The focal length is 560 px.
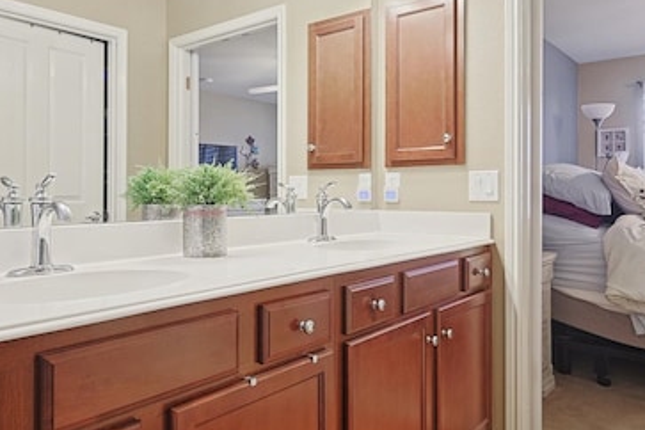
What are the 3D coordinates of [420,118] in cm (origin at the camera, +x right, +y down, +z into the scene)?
(40, -41, 231)

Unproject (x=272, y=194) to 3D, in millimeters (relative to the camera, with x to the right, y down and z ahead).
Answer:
(-189, -79, 2065)

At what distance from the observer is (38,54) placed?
53.1 inches

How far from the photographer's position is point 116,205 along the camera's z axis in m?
1.51

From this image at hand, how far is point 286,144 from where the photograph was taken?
213cm

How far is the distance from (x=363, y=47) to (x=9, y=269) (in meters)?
1.67

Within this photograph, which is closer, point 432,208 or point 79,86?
point 79,86

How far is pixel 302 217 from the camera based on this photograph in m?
2.10

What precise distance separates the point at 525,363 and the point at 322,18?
1567 millimetres

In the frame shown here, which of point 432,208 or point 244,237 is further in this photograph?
point 432,208

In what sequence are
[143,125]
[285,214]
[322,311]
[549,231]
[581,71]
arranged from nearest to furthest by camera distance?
[322,311] < [143,125] < [285,214] < [549,231] < [581,71]

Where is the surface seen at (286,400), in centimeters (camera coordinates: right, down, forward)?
(-8, 40, 121)

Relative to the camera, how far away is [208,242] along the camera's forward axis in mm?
1539

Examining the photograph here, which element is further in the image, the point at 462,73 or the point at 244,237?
the point at 462,73

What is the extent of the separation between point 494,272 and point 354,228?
0.58m

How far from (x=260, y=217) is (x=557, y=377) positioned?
7.05 feet

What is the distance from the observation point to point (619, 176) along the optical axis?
3203 mm

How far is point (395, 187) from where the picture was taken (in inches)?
95.8

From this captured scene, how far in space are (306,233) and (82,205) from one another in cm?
89

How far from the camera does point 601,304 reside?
2.98 meters

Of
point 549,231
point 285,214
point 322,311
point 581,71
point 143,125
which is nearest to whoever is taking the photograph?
point 322,311

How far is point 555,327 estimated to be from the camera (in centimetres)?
335

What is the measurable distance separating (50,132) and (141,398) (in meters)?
0.79
